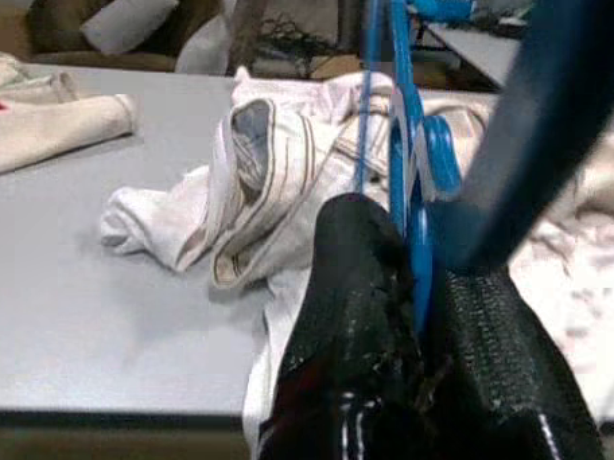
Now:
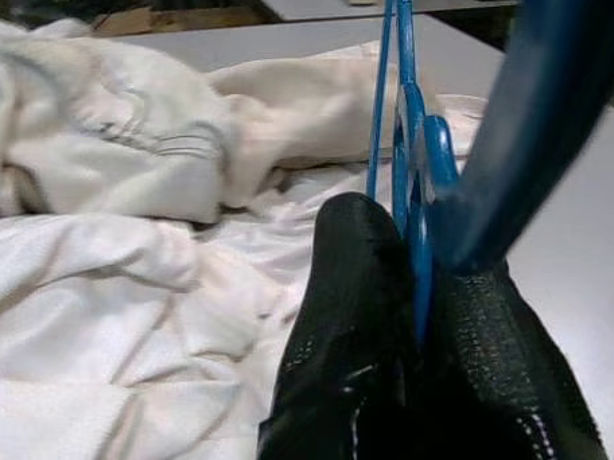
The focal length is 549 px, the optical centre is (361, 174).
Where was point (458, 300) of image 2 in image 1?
on the gripper
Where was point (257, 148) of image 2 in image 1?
[596, 193]
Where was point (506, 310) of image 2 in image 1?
on the gripper
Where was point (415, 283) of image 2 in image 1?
on the gripper
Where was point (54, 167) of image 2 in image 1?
hidden
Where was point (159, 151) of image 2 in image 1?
hidden
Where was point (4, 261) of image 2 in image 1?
hidden
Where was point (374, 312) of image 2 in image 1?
on the gripper
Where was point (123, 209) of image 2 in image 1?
hidden
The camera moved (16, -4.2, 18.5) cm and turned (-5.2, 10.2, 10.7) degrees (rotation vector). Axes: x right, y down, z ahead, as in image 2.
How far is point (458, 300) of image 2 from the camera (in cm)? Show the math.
Same point in image 1: it moves with the camera, so can't triangulate
Depth ≈ 6.5 cm
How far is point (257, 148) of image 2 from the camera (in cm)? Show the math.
Same point in image 1: (596, 193)
Lens distortion: small
Without the rotation = (596, 193) rotated by (5.2, -10.2, -10.7) degrees = (484, 111)
Parallax in x = 484 - 257 = 227 px
Pixels from centre = 484 - 361 = 123 px
Depth = (focal length · move right - pixels from centre · move ahead) / parallax = (549 · 16 - 123 · 18.5) / 227 = (8784 - 2275.5) / 227 = 6508.5 / 227 = 28.7 cm
